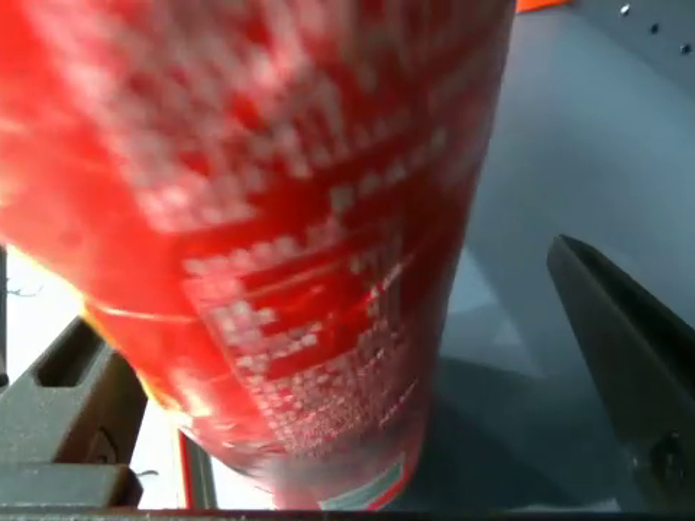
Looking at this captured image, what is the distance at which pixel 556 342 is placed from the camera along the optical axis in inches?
7.53

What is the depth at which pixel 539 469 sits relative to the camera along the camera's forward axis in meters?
0.16

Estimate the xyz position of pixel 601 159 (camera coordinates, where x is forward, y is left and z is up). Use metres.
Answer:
(0.249, -0.133, 0.053)

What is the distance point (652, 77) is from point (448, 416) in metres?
0.24

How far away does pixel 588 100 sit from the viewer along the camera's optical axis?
27.5cm

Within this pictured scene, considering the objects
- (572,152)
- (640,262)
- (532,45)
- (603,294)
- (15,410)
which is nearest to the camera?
(15,410)

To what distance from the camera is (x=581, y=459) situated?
0.17 m

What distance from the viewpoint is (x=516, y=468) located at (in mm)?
165

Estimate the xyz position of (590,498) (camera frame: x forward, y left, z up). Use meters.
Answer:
(0.158, -0.081, -0.080)

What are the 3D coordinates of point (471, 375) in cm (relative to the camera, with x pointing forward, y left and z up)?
(18.5, -4.8, -4.5)

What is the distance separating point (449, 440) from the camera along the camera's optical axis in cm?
17.1

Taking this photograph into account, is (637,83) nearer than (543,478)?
No

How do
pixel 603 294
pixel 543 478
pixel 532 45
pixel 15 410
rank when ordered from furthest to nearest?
pixel 532 45 → pixel 543 478 → pixel 603 294 → pixel 15 410

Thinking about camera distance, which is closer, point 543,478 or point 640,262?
point 543,478

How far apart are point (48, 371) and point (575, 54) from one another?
330mm

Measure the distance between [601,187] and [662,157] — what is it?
1.51 inches

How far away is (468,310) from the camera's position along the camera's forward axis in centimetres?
20.1

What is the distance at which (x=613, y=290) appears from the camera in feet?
0.32

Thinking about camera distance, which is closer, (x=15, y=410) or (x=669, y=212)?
(x=15, y=410)

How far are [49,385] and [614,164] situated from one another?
26.1cm

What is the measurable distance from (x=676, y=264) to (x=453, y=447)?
0.13m

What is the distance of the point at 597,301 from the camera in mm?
99
